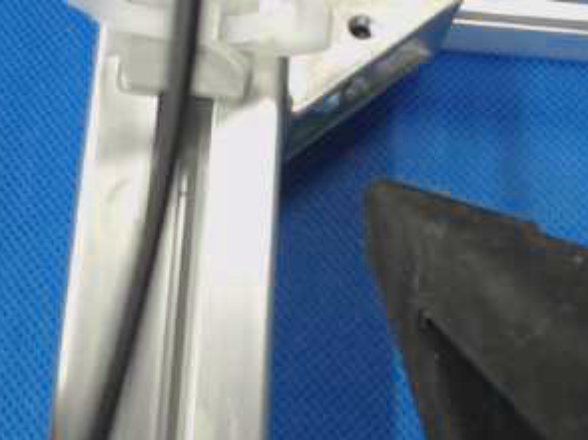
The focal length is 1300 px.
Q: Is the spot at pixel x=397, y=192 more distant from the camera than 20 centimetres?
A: No
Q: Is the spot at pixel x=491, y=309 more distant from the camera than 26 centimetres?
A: No
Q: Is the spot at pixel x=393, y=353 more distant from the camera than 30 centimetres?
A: No
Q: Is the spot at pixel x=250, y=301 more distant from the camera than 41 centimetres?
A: No
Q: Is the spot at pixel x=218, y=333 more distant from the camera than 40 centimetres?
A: No
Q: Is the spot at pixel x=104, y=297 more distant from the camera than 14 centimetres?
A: Yes
